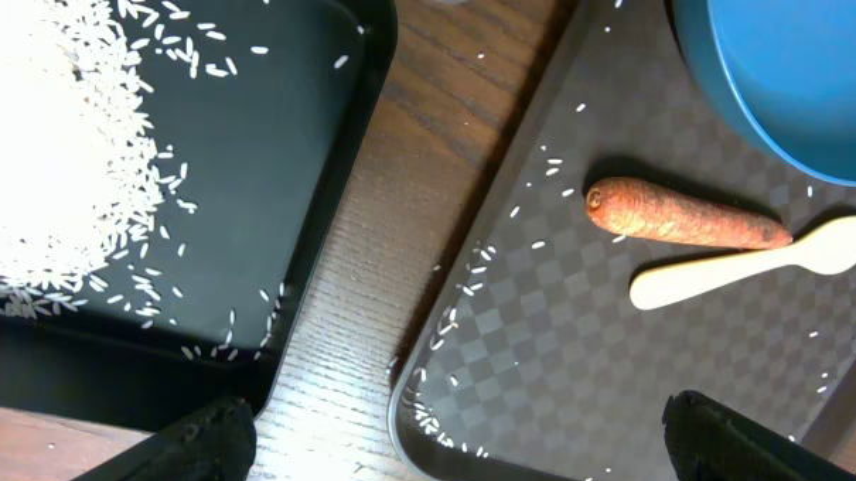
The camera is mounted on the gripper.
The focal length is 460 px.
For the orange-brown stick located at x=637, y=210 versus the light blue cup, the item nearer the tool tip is the orange-brown stick.
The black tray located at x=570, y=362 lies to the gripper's right.
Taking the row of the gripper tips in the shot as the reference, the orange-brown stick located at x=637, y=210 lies above it.
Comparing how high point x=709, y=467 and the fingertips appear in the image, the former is lower.
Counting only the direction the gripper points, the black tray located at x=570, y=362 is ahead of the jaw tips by 130 millimeters.
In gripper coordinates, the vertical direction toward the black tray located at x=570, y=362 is down.
